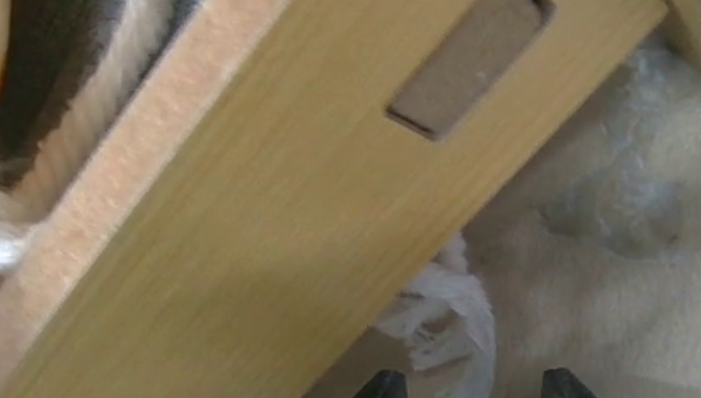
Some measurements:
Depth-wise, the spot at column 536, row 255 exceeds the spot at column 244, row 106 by eight centimetres.
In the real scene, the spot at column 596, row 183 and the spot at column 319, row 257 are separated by eight centimetres, point to point.
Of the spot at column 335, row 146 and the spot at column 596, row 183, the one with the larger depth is the spot at column 596, row 183.
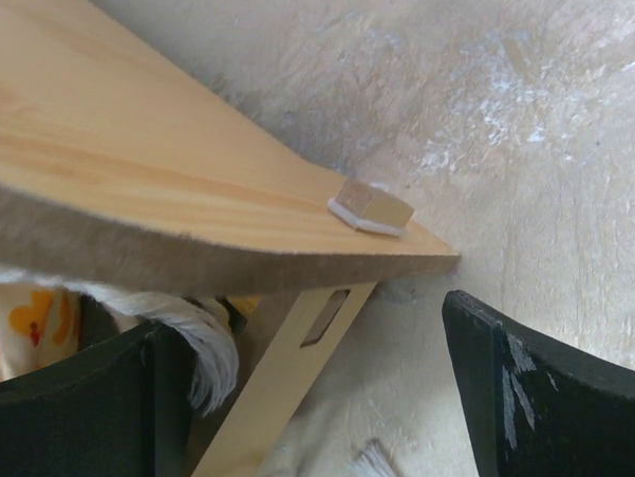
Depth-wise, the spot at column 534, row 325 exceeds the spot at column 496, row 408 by eight centimetres.
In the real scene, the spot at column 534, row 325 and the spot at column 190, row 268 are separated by sixteen centimetres, point to point.
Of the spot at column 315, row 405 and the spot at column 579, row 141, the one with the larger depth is the spot at column 315, row 405.
